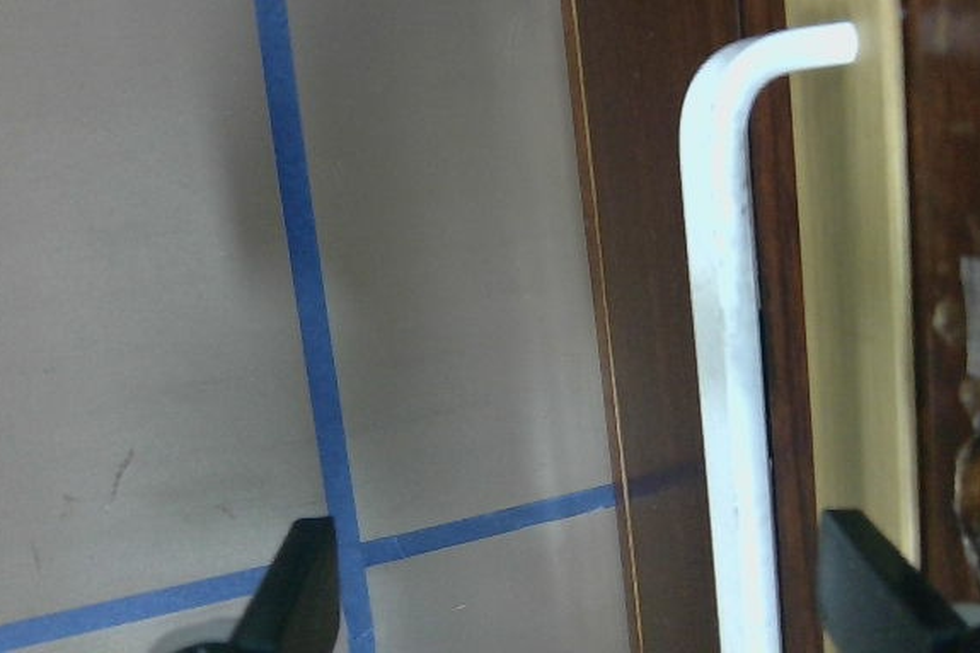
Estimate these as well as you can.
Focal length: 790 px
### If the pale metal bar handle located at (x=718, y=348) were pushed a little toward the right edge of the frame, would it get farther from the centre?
yes

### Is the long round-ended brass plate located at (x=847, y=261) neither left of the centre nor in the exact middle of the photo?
yes

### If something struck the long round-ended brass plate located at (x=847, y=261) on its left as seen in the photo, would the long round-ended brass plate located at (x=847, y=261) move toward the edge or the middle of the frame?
the edge

